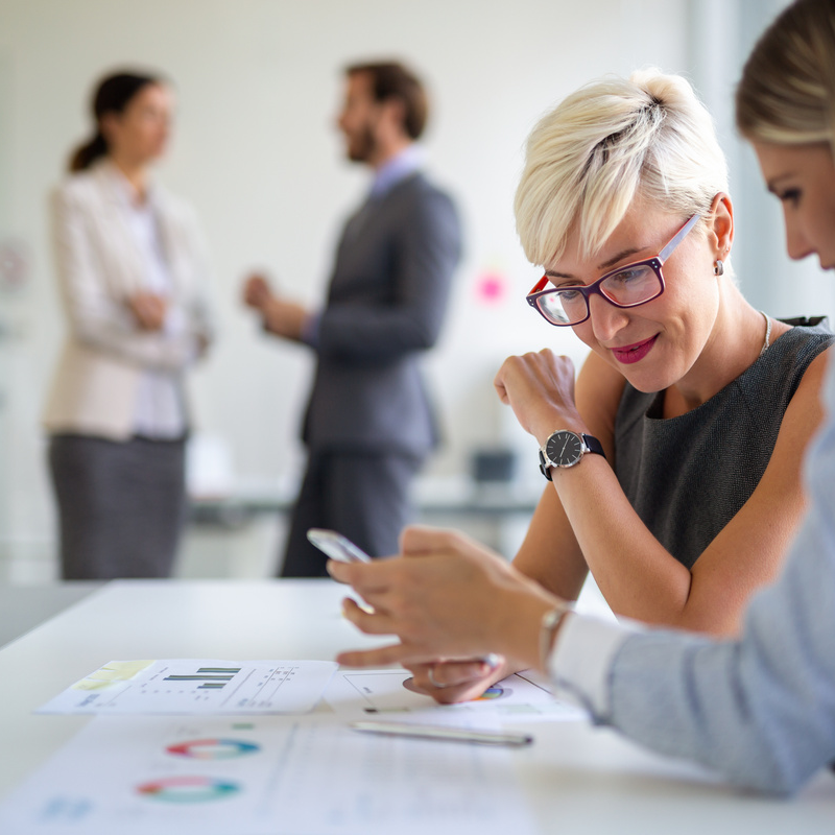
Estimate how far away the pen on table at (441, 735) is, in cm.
76.3
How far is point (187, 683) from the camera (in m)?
0.910
